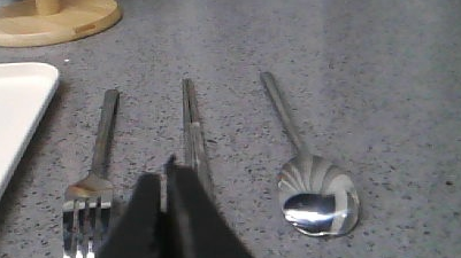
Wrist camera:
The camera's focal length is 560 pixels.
Q1. Forward gap along the tool axis between gripper tips and the spoon?
A1. 13.5 centimeters

Q2. How big is the sideways gap from the hand to the spoon, and which way?
A2. 7.3 centimeters to the right

